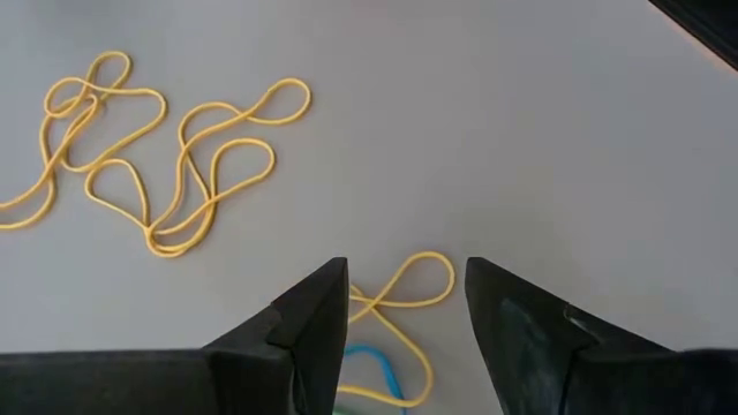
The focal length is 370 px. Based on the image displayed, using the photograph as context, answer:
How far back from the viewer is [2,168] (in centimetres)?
22.5

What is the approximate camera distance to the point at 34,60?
252 millimetres

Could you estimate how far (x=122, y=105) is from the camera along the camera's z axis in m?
0.24

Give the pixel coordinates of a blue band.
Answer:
(385,369)

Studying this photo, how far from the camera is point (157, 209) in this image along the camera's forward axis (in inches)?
8.26

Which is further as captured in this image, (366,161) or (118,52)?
(118,52)

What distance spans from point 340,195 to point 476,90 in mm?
105

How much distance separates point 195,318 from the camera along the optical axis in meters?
0.19

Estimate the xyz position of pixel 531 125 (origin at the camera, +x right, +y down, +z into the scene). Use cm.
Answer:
(9.2, -5.0, 21.6)

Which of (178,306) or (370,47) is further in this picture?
(370,47)

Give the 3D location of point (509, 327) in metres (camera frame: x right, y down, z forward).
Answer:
(0.029, 0.025, 0.078)

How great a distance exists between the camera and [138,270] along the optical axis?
7.80 inches

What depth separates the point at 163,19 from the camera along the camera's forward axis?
10.21 inches

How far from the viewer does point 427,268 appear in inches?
7.48

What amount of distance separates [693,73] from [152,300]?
335 millimetres

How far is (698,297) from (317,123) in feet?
0.71

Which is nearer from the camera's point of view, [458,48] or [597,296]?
[597,296]

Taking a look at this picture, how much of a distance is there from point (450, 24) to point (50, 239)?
0.27 metres
